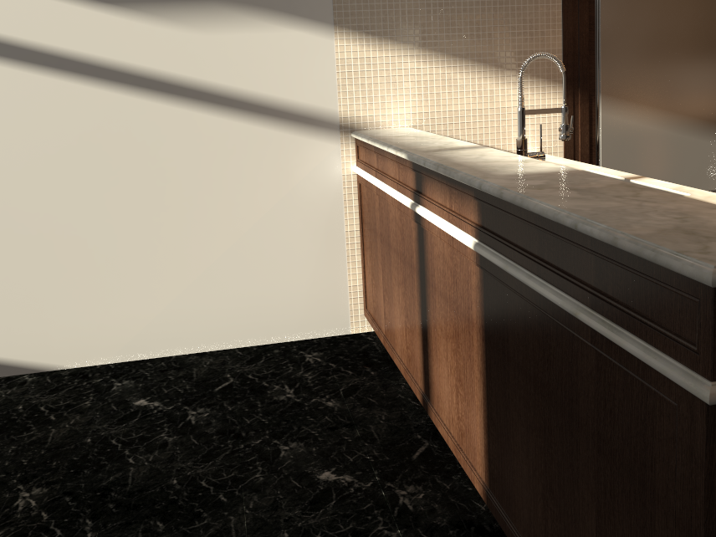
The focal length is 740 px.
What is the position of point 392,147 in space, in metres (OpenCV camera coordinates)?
(0.14, -0.49, 2.95)

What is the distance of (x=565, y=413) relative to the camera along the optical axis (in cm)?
170

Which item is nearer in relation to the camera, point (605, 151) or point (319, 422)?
point (319, 422)

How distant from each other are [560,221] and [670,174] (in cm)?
303

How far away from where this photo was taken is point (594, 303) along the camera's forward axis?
147 centimetres

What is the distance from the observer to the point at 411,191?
2.77m

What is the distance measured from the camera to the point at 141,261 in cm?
374

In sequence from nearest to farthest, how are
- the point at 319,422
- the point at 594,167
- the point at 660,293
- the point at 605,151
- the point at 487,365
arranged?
the point at 660,293 < the point at 487,365 < the point at 319,422 < the point at 594,167 < the point at 605,151

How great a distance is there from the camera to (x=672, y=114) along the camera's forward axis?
4.10 metres

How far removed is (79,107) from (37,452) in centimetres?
156

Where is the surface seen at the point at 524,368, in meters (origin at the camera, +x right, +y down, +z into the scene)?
(0.42, 0.25, 1.90)

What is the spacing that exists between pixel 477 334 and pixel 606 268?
0.84m

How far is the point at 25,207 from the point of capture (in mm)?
3568

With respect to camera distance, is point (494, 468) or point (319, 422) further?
point (319, 422)

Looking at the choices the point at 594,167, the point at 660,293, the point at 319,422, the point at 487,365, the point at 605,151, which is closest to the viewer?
the point at 660,293

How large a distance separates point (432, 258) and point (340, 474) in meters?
0.83

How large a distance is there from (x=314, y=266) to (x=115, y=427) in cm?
127

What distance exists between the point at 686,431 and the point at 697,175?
11.2 feet

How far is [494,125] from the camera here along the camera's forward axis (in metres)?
3.92

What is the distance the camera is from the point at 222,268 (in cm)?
383

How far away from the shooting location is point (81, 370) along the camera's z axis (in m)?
3.77

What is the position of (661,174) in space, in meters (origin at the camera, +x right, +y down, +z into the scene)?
(1.74, -0.54, 4.18)

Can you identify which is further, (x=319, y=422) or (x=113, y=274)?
(x=113, y=274)
